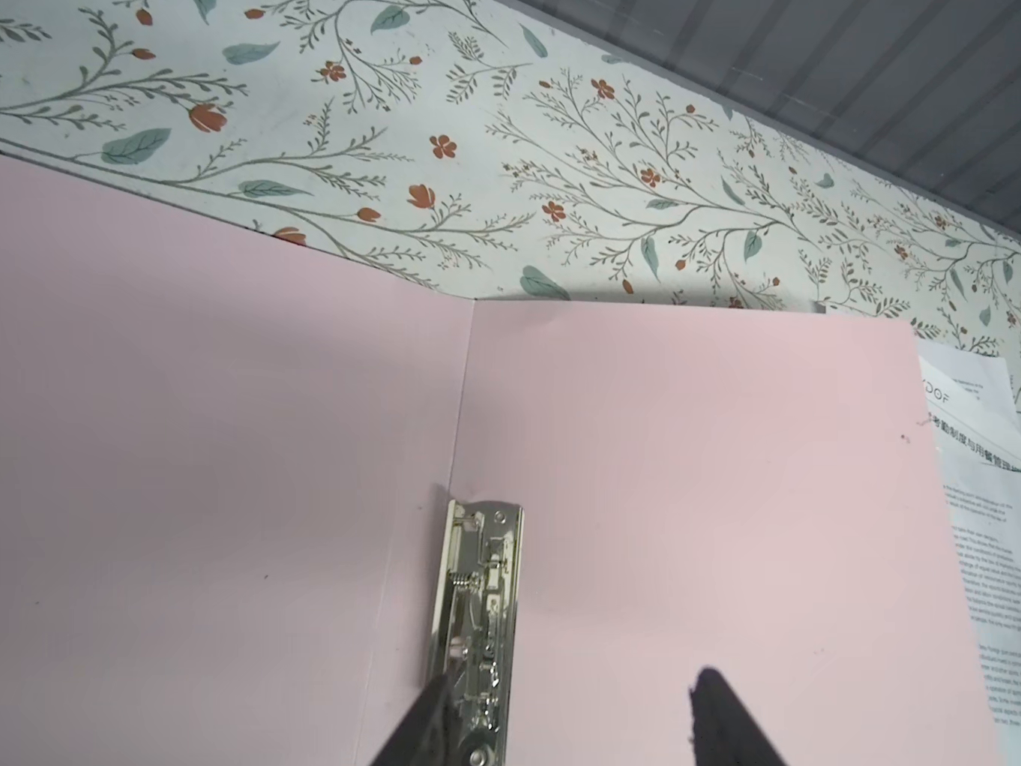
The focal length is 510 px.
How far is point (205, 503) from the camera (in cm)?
19.8
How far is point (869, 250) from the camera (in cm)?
43.9
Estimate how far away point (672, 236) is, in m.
0.352
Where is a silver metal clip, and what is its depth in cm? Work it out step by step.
Pixel: (475, 606)
Edge pixels: (432, 636), (512, 642)
Size in the image = sqrt((512 - 432)**2 + (642 - 636)**2) = 80 px
Physical size ~ 3.3 cm
Distance = focal length * physical size / size in the image = 510 * 3.3 / 80 = 21.0 cm
